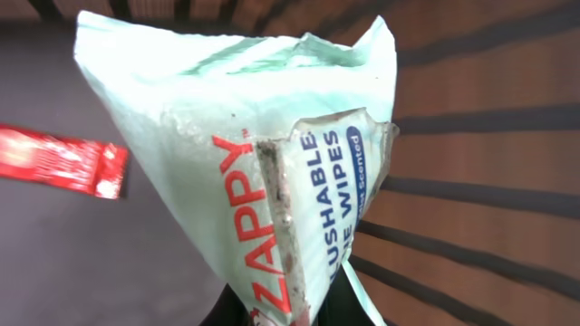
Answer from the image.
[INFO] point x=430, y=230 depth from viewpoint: 15 centimeters.
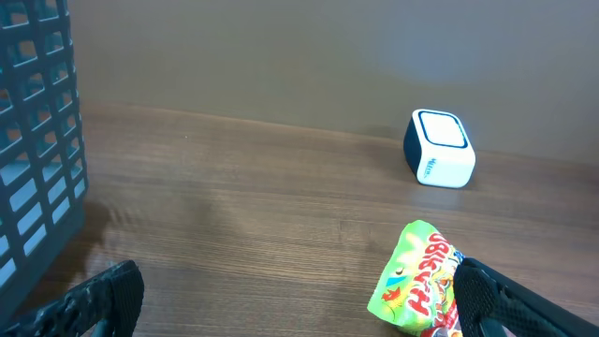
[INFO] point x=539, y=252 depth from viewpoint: 39 centimeters.
